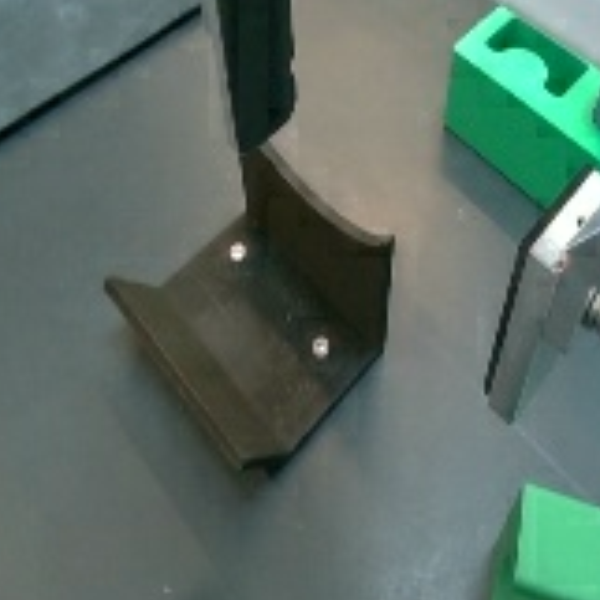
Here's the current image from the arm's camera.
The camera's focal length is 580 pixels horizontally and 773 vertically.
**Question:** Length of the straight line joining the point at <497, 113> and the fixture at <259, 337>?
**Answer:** 7.7in

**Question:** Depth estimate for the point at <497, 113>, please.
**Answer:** 15.2in

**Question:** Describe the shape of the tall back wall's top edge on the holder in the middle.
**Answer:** The top edge dips in a concave curve.

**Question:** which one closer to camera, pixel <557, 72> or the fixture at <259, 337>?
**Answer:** the fixture at <259, 337>

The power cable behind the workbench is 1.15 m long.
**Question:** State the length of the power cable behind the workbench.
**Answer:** The power cable behind the workbench is 1.15 m long.

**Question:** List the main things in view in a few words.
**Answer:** Dark holder, green blocks, metal gripper part, grey table

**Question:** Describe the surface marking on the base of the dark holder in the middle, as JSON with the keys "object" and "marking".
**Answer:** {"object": "dark holder", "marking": "two shiny screw heads"}

